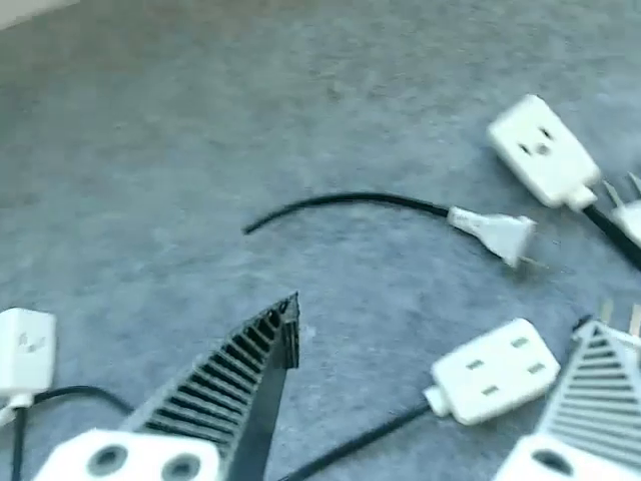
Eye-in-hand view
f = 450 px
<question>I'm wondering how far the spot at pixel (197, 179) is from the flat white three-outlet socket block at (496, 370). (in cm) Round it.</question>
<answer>21 cm.</answer>
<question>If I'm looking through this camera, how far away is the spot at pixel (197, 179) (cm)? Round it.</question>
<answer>30 cm.</answer>
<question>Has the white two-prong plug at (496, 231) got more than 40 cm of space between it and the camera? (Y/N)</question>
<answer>N.</answer>
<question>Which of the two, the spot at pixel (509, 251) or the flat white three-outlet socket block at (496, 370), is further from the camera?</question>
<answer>The spot at pixel (509, 251).</answer>
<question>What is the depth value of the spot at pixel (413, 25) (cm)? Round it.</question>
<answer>30 cm.</answer>
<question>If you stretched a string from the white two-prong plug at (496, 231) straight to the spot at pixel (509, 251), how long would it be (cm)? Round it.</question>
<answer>1 cm.</answer>
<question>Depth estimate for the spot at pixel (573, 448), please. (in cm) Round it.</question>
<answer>7 cm.</answer>
